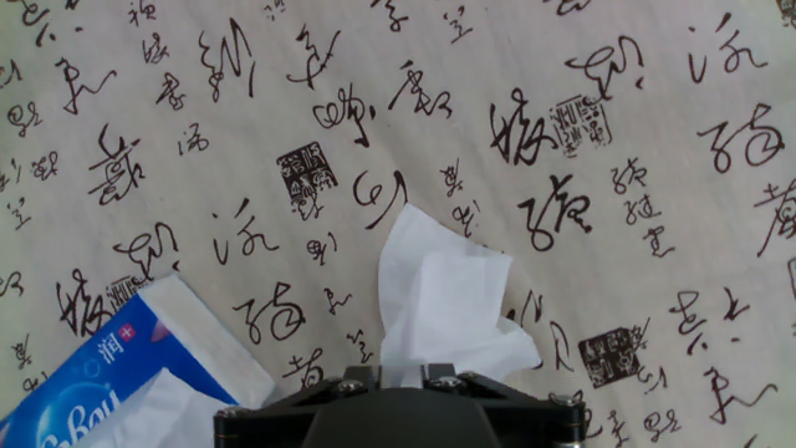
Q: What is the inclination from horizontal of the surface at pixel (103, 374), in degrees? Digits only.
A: 2
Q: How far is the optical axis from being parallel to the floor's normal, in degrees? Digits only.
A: 8
